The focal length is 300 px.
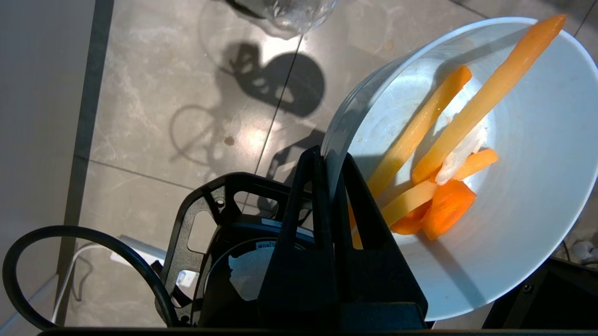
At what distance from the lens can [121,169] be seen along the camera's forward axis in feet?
2.302

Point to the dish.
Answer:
(514, 196)

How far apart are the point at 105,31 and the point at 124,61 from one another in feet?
0.196

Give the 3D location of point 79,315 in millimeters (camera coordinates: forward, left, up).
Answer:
(827, 591, -396)

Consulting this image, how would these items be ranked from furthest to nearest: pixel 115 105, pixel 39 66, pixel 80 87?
pixel 115 105
pixel 80 87
pixel 39 66

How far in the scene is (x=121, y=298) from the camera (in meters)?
0.821

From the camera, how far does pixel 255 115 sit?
0.687 meters

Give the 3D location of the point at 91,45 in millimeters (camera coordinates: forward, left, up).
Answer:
(599, 404, 246)

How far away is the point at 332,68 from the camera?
2.199 ft

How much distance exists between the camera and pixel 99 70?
0.618 metres

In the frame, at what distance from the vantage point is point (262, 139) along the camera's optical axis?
70.9cm

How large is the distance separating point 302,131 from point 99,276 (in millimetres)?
647

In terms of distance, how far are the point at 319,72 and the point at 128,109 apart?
16.55 inches

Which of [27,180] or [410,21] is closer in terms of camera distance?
[27,180]

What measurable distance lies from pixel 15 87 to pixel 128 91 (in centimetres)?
25.7

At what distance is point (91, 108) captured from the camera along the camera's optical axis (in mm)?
644

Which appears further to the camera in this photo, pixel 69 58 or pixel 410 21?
pixel 410 21

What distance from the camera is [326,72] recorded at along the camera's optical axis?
2.205 feet
